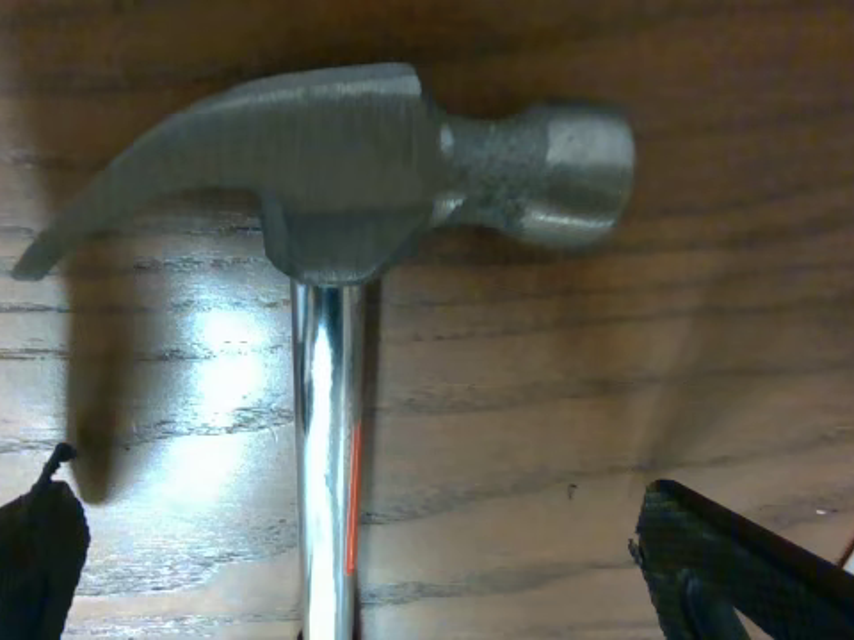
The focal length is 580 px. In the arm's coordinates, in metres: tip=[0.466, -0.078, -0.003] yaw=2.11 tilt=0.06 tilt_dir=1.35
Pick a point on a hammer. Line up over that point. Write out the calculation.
Hammer: at (370, 169)
Spot straight below the gripper: (354, 521)
Offset right in the image: about 0.001 m
Offset up in the image: about 0.060 m
Image right, in the arm's axes = (cos(yaw), sin(yaw)) = (cos(2.11), sin(2.11)) = (-0.513, 0.858)
Image up, in the arm's axes = (-sin(yaw), cos(yaw)) = (-0.858, -0.513)
Move = offset right * image right + offset up * image up = 0.001 * (-0.513, 0.858) + 0.060 * (-0.858, -0.513) = (-0.052, -0.030) m
Target = tip + move = (0.466, -0.078) + (-0.052, -0.030) = (0.414, -0.108) m
Length of the move = sqrt((-0.052)^2 + (-0.030)^2) = 0.060 m
Already lined up (within 0.02 m)? 0.060 >= 0.02, so no
